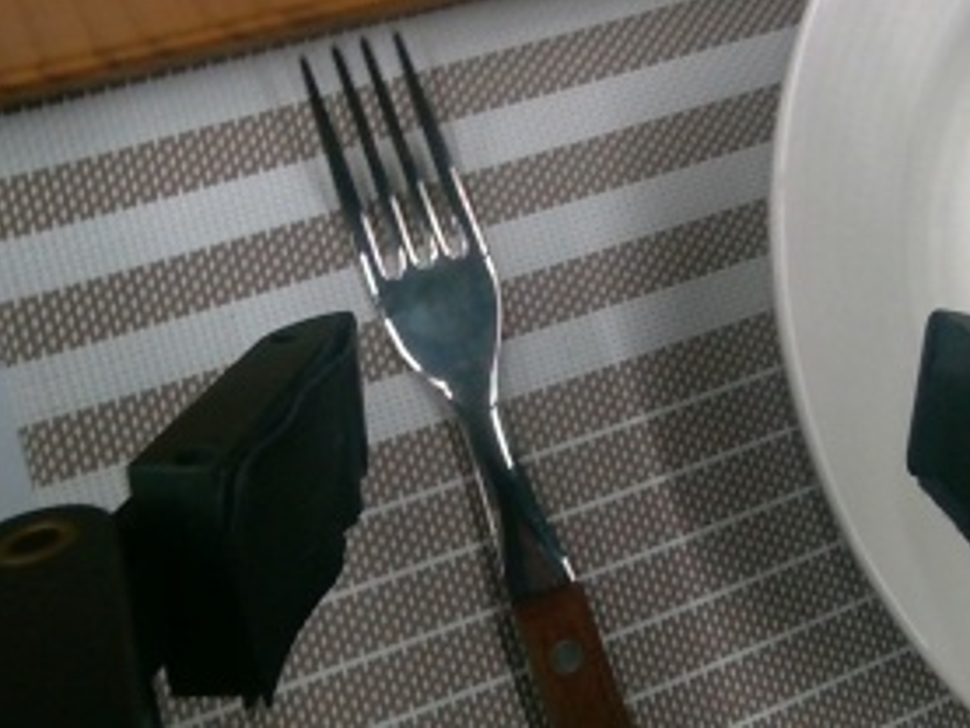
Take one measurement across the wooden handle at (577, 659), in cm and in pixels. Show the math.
True span ≈ 1.3 cm
Endpoints: (536, 675), (602, 651)
Span in pixels = √((602 - 536)² + (675 - 651)²) = 70 px
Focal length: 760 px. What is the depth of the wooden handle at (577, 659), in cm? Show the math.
Depth = focal length · true span / span in pixels = 760 · 1.3 / 70 = 14.1 cm
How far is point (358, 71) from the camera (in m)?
0.151
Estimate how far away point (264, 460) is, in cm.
6.8
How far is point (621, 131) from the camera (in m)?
0.160
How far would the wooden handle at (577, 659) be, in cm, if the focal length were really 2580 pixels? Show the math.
Depth = focal length · true span / span in pixels = 2580 · 1.3 / 70 = 47.9 cm
